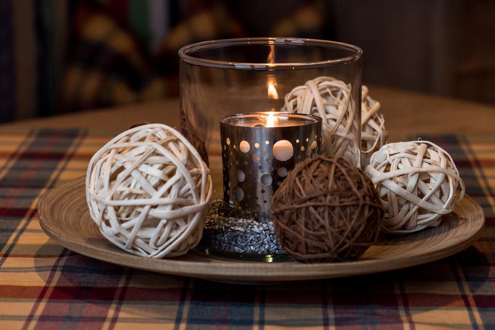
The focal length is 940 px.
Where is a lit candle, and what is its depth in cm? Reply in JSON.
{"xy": [263, 153], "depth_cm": 73.5}
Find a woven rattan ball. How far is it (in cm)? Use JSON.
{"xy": [149, 191], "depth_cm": 66.3}
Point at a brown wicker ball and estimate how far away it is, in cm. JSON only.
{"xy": [327, 211], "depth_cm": 65.1}
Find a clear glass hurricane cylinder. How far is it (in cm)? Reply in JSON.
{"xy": [270, 90], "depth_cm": 77.2}
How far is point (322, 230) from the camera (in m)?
0.655
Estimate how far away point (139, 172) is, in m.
0.668
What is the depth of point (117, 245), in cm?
69.8
